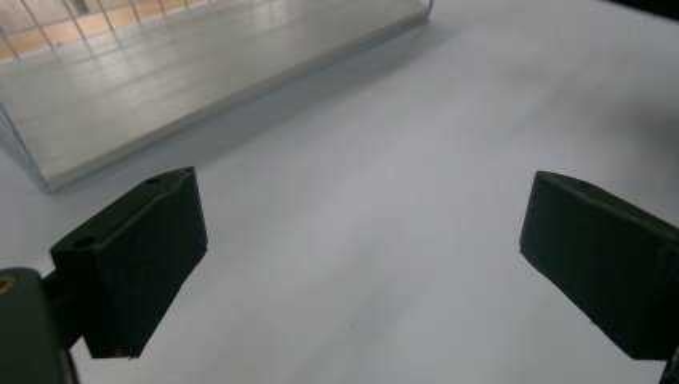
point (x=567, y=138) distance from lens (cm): 28.5
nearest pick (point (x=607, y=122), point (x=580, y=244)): point (x=580, y=244)
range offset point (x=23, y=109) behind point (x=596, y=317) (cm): 17.6
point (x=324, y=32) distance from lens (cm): 34.1
